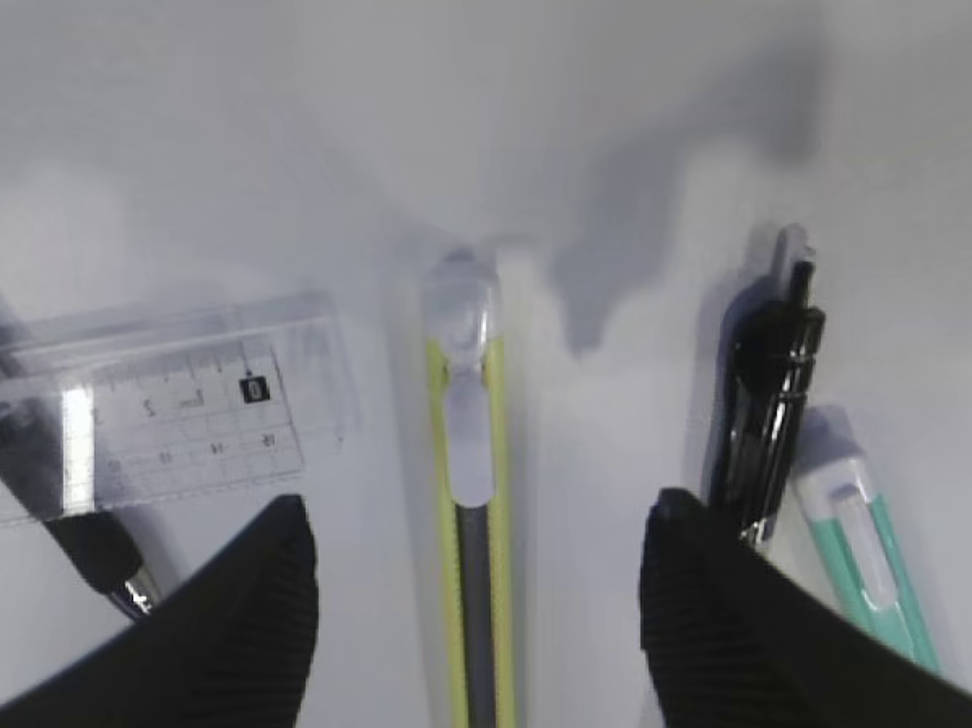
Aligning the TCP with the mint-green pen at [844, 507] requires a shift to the right.
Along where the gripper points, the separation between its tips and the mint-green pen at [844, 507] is 3.0 cm.
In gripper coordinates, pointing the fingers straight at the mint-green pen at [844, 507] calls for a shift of 7.4 cm to the right and 2.2 cm down.
